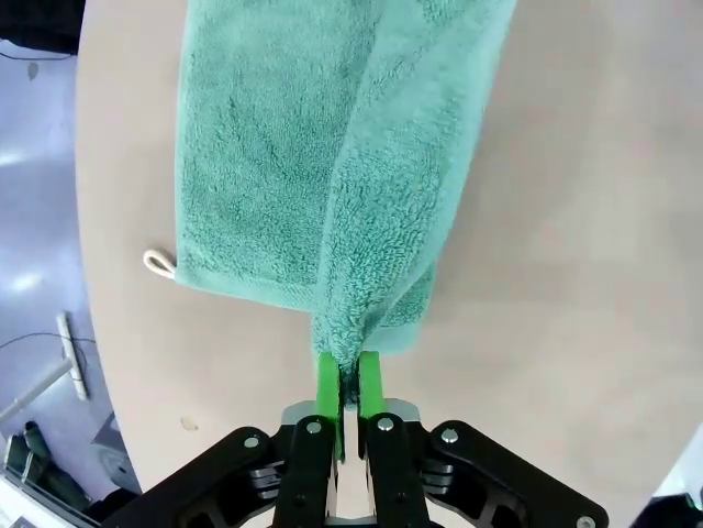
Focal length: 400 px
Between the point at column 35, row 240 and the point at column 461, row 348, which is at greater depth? The point at column 35, row 240.
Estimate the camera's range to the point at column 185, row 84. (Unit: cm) 24cm.
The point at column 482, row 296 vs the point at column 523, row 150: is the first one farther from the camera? Yes.
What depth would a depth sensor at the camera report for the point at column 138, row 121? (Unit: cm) 25cm.
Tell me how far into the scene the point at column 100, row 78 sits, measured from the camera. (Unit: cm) 24cm.
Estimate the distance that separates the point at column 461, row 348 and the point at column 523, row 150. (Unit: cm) 14cm.
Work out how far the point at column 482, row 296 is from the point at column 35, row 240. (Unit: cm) 196cm.
